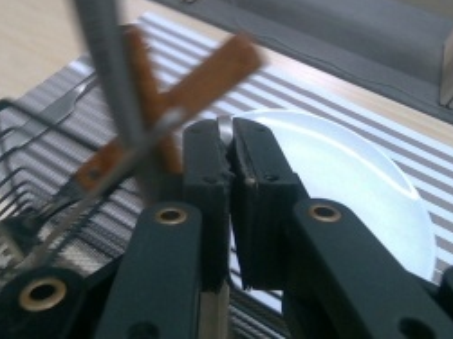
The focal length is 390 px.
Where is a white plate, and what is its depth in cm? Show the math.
Pixel: (349, 172)
Edge pixels: (265, 110), (433, 240)
Apparent size = sqrt((433 - 265)^2 + (240 - 110)^2) = 212 px
Real size ≈ 17.5 cm
Distance from the camera = focal length * real size / apparent size = 390 * 17.5 / 212 = 32.2 cm
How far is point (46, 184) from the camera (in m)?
0.312
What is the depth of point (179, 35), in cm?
48.6
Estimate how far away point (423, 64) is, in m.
1.802
